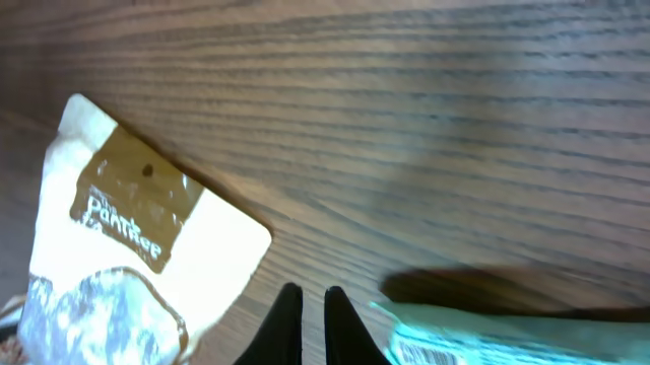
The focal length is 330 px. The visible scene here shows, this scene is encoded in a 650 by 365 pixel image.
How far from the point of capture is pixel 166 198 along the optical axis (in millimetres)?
180

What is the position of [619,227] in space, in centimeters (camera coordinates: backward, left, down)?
(-11.8, -10.7, 1.7)

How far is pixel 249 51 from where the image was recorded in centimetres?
15.7

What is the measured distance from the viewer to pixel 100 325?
0.682ft

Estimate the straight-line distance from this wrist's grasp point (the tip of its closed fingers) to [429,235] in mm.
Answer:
69

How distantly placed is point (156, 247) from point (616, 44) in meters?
0.223

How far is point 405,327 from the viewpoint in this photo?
14.3 cm

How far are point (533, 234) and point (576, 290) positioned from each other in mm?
27

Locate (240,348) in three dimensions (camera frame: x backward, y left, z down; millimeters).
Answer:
(-206, 52, 106)

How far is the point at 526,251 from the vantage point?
0.430 ft

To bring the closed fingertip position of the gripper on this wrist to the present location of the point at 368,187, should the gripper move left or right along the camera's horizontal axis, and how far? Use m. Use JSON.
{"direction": "right", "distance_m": 0.021}

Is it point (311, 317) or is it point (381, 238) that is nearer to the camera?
point (381, 238)

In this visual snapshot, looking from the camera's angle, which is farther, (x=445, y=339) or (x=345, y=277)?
(x=345, y=277)

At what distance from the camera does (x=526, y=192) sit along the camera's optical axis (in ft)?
0.414

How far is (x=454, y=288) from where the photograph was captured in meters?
0.146

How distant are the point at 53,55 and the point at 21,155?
92mm

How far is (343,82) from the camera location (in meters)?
0.143

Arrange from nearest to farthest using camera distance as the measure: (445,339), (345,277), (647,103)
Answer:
(647,103)
(445,339)
(345,277)

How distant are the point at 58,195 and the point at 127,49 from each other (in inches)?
3.77

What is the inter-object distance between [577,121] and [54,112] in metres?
0.293

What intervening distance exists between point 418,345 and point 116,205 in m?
0.175

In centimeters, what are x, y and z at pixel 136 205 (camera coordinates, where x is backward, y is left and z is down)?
(-18.3, 10.4, 1.4)

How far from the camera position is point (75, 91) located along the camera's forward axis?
8.23 inches

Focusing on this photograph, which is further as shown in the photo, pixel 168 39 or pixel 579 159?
pixel 168 39

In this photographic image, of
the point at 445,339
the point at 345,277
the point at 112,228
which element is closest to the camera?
the point at 445,339

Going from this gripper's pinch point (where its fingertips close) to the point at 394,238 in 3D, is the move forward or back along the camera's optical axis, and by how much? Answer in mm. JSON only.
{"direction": "forward", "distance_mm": 56}

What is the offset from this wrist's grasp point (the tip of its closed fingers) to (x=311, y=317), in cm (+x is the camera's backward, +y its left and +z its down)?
(-8.5, 0.6, 4.0)
